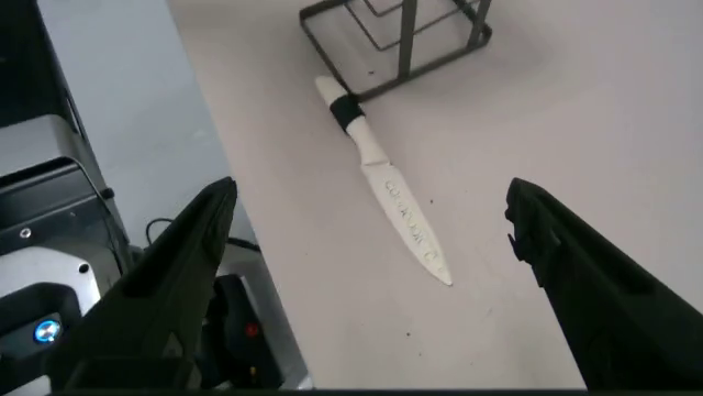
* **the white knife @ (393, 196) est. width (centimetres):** 2.5
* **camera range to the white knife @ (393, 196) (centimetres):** 27.5
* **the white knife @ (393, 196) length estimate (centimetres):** 19.0
